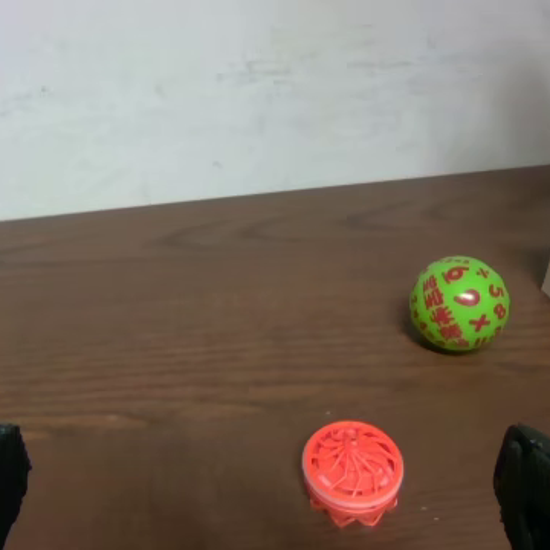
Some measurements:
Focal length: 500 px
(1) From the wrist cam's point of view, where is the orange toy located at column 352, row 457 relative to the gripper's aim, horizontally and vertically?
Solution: right: 5.3 cm, down: 12.8 cm
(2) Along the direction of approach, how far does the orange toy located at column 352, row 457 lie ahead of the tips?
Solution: 12.1 cm
